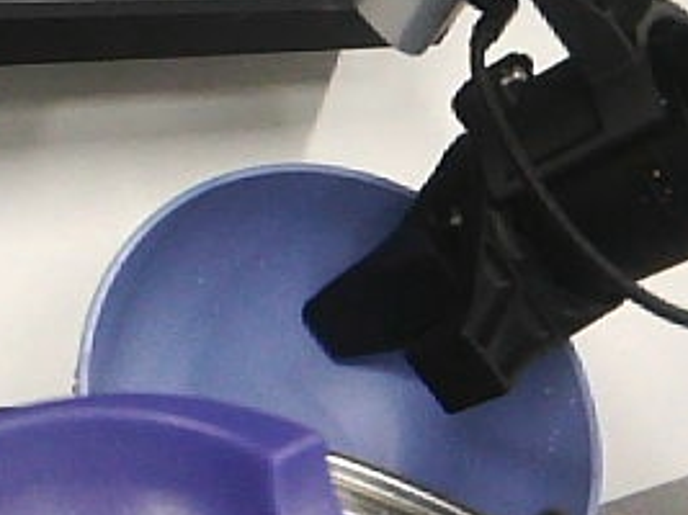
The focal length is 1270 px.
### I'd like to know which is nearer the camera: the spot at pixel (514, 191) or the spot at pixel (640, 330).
spot at pixel (514, 191)

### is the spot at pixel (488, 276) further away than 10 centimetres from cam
yes

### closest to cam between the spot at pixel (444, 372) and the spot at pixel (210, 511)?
spot at pixel (210, 511)

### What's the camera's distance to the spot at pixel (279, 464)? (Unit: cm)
12.2

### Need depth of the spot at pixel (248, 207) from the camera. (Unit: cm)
36.9

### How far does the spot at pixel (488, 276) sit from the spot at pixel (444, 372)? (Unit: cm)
3.0

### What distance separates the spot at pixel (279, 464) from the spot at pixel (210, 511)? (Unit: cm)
0.8

